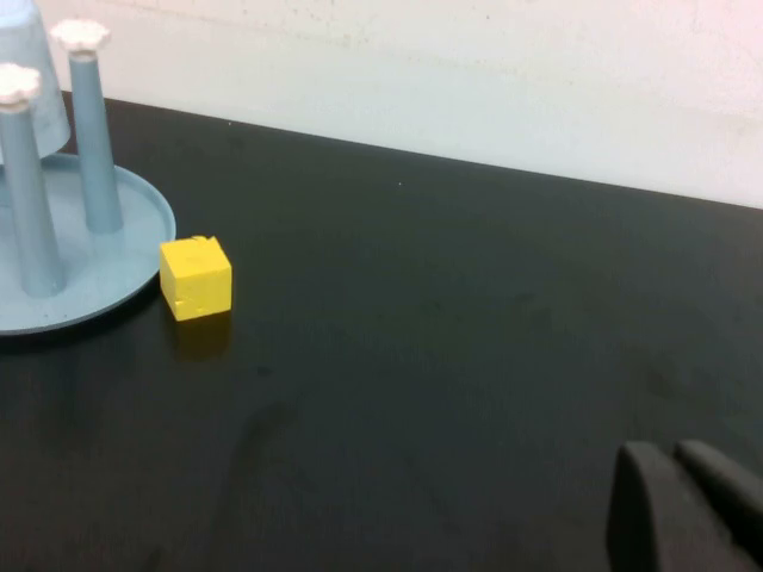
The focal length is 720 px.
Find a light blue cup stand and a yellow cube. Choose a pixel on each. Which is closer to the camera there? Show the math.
Light blue cup stand: pixel (86, 225), depth ≈ 41.2 cm
Yellow cube: pixel (194, 267), depth ≈ 36.9 cm
Compare the depths: 36.9 < 41.2
Answer: yellow cube
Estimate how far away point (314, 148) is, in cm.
52.7
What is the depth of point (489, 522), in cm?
31.6
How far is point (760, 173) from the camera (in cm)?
54.2
